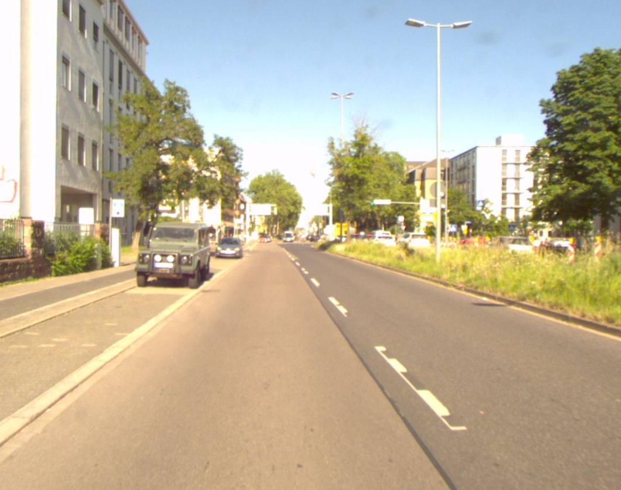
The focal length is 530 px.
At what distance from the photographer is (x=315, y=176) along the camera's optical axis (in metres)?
43.6

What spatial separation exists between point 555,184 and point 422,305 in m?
41.8

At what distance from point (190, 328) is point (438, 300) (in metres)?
6.41

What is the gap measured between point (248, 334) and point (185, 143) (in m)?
26.4

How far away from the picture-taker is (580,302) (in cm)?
973

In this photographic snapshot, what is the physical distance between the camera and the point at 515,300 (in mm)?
11779

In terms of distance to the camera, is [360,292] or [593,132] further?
[593,132]

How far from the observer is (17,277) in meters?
14.7

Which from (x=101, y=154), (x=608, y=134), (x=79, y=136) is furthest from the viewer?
(x=608, y=134)

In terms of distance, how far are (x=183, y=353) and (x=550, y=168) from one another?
4549 centimetres

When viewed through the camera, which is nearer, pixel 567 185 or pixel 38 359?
pixel 38 359

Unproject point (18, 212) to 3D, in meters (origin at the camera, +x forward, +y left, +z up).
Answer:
(23.51, 13.50, 1.49)

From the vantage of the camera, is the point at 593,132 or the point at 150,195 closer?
the point at 150,195

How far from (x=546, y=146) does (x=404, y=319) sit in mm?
42423

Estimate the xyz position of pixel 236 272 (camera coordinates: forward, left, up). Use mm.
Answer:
(23496, 3404, -1195)

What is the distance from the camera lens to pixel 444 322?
10033 mm

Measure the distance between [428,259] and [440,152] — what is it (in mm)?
3920

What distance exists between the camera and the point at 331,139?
4539cm

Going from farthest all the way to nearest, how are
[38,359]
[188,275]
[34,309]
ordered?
1. [188,275]
2. [34,309]
3. [38,359]

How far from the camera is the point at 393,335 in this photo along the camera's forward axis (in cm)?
868

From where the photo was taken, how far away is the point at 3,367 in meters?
6.54

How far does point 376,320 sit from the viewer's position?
10.2 m

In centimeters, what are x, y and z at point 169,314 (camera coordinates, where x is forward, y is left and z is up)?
(1115, 306, -147)
